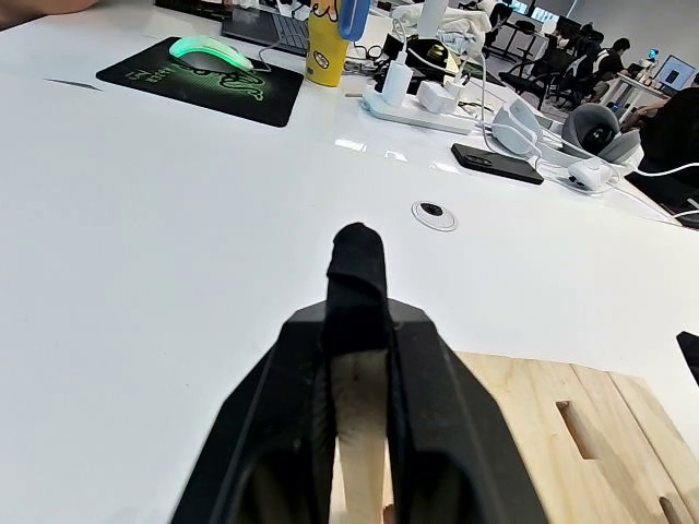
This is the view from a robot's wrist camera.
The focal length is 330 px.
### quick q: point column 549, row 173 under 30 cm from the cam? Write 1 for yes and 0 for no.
0

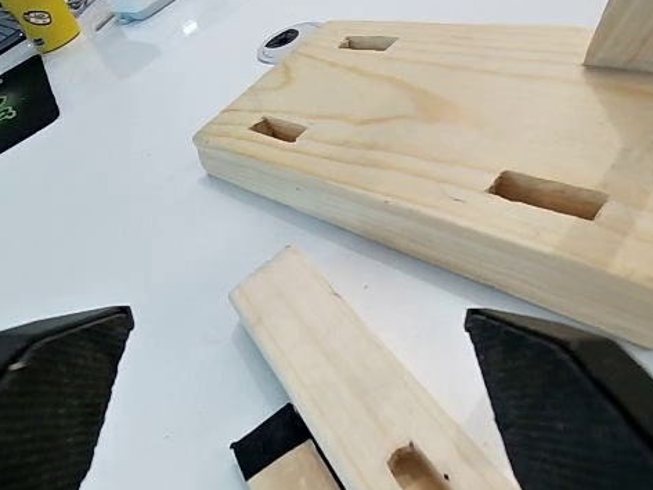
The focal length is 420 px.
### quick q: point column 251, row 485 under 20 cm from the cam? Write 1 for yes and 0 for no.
1

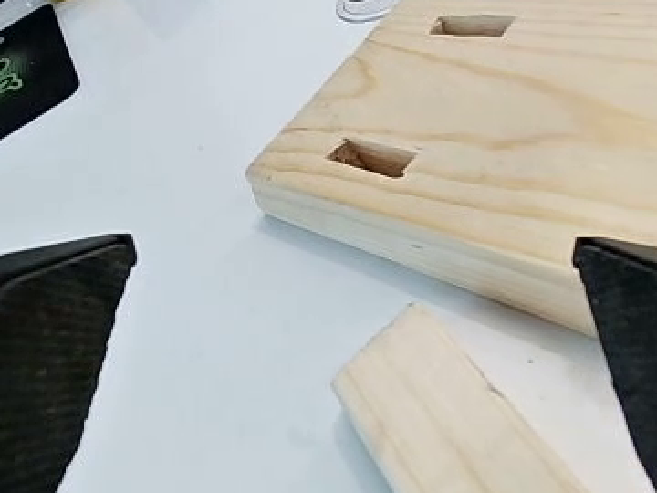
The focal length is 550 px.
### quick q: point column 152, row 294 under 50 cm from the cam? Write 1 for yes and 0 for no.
1

